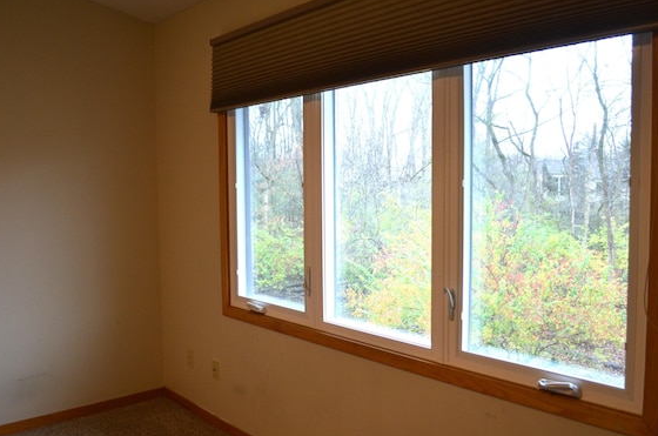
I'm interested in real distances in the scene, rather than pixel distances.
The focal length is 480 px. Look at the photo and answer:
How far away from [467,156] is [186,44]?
82.8 inches

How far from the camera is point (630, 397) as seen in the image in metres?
1.37

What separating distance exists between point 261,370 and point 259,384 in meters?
0.09

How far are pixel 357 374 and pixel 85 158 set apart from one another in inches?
86.8

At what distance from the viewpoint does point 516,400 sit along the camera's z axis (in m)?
1.56

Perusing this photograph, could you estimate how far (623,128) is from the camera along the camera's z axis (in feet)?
4.53

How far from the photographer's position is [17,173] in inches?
110

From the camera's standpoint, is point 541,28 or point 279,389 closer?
point 541,28

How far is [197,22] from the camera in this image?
115 inches

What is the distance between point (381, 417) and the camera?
198 centimetres

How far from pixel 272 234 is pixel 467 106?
127 cm

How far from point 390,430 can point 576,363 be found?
2.64ft

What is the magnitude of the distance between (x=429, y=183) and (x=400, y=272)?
1.26 feet

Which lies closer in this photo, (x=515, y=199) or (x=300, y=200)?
(x=515, y=199)

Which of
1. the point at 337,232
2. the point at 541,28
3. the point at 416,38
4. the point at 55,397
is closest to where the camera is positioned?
the point at 541,28

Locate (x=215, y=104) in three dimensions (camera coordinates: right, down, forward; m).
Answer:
(-0.63, -0.64, 2.69)

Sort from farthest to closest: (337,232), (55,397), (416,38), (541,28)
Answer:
1. (55,397)
2. (337,232)
3. (416,38)
4. (541,28)

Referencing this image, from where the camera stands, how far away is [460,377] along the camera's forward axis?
1.71 meters

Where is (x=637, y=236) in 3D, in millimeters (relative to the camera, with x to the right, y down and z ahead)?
(866, 53, 1355)

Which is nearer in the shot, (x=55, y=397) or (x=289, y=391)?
(x=289, y=391)

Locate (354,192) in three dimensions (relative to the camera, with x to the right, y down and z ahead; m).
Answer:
(0.11, -0.12, 2.15)

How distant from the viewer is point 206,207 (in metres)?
2.92

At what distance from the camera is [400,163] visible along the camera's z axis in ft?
6.39
